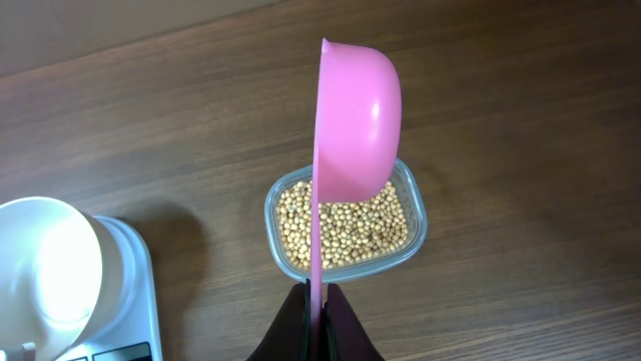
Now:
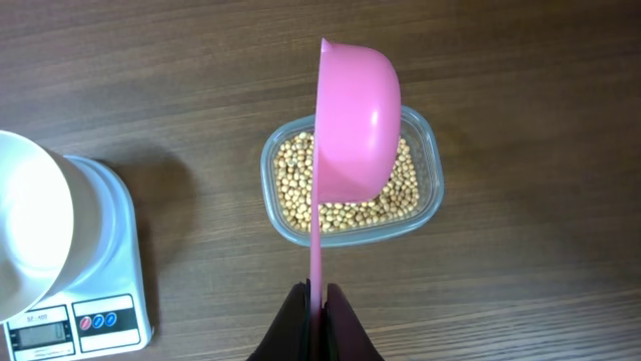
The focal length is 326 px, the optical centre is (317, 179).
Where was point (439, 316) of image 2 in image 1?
[440, 345]
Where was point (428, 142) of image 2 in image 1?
[409, 184]
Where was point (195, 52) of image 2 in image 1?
[204, 119]
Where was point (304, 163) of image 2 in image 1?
[303, 208]
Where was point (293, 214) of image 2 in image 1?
[296, 254]
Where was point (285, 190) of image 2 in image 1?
[287, 233]
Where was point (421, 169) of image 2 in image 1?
[407, 207]
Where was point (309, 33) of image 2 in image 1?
[301, 97]
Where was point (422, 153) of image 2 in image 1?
[406, 193]
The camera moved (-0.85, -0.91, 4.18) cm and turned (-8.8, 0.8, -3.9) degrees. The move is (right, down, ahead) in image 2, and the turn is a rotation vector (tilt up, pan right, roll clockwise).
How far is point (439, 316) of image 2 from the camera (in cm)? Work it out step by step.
Match in image 1: (440, 345)
Lens distortion: small
Without the rotation = (440, 345) rotated by (8.8, -0.8, 3.9) degrees = (418, 293)
Parallax in y = 293 − 316 = -23 px
Pixels from centre = 293 − 179 = 114 px
Depth = (focal length × move down − pixels from centre × move ahead) ÷ parallax = (326 × (-0.91) − 114 × 4.18) ÷ (-23) = (-296.66 − 476.52) ÷ (-23) = -773.18 ÷ (-23) = 33.6 cm
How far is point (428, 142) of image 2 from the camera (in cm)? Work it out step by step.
Match in image 1: (409, 184)
Lens distortion: small
Without the rotation = (409, 184) rotated by (8.8, -0.8, 3.9) degrees = (406, 140)
Parallax in x = 406 − 428 = -22 px
Pixels from centre = 406 − 317 = 89 px
Depth = (focal length × move right − pixels from centre × move ahead) ÷ parallax = (326 × (-0.85) − 89 × 4.18) ÷ (-22) = (-277.1 − 372.02) ÷ (-22) = -649.12 ÷ (-22) = 29.5 cm
